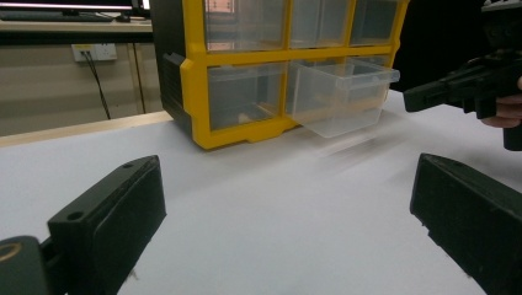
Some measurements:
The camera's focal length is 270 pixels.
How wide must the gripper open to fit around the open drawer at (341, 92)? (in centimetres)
about 13.3 cm
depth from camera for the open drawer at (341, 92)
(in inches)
about 12.4 in
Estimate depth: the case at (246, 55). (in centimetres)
about 32.0 cm
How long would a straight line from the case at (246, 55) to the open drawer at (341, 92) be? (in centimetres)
about 12.1 cm
